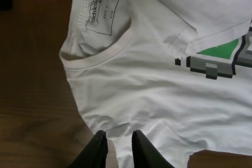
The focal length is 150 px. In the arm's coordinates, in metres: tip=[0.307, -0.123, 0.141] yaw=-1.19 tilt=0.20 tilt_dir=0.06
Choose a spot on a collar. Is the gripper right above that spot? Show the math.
Collar: at (97, 58)
Spot straight below the gripper: (112, 81)
Gap right in the image ≈ -0.022 m
Gap up in the image ≈ 0.034 m
Image right, in the arm's axes = (cos(yaw), sin(yaw)) = (cos(-1.19), sin(-1.19)) = (0.372, -0.928)
Image up, in the arm's axes = (-sin(yaw), cos(yaw)) = (0.928, 0.372)
Move = gap right × image right + gap up × image up = -0.022 × (0.372, -0.928) + 0.034 × (0.928, 0.372) = (0.023, 0.033) m
New position = tip + move = (0.307, -0.123) + (0.023, 0.033) = (0.330, -0.090) m
Distance to move = √(0.023² + 0.033²) = 0.040 m
Lined up (within 0.02 m)? 0.040 ≥ 0.02, so no
